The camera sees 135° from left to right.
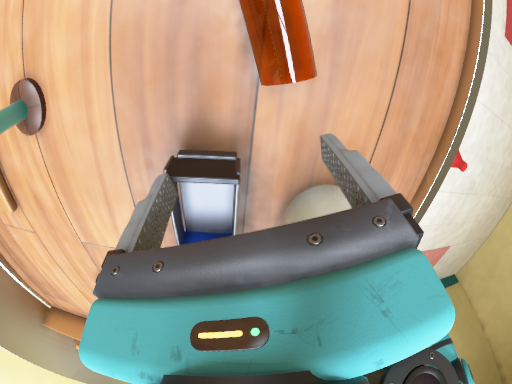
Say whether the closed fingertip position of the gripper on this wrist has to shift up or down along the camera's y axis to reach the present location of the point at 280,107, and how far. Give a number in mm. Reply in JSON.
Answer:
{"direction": "up", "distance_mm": 54}

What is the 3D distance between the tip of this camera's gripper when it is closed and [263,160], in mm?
58

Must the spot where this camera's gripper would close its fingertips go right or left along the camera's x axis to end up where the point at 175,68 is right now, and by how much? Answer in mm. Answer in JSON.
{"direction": "left", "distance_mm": 57}

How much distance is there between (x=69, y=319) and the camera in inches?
18.33

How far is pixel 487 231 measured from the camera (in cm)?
222.8

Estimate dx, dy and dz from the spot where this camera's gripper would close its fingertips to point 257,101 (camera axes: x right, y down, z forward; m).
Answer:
(0.010, -0.057, 0.021)

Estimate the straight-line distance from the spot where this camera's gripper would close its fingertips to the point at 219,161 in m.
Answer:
0.040

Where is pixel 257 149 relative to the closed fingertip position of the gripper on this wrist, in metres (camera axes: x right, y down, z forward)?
(0.010, -0.021, 0.048)

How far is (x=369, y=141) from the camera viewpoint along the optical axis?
0.199 m

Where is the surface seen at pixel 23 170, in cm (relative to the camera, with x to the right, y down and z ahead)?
(-32.6, -3.0, 17.8)

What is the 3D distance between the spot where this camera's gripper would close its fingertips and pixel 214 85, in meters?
0.073

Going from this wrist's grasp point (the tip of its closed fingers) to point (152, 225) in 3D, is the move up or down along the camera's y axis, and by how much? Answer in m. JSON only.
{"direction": "down", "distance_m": 0.038}

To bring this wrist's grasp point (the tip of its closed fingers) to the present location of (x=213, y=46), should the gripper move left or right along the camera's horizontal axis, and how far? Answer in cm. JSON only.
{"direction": "left", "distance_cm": 2.5}

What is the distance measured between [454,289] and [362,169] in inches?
198.83

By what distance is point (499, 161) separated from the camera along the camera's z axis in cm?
134.9

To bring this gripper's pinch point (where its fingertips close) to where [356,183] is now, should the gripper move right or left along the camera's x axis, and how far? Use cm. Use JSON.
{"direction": "right", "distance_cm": 5.6}

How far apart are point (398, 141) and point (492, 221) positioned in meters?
4.289

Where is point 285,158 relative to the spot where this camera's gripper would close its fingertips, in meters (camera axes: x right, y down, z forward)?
(0.037, -0.013, 0.055)

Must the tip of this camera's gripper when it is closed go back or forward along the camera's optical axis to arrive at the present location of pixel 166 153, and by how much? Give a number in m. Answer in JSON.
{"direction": "forward", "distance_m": 0.042}

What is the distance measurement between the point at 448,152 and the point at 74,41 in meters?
0.413
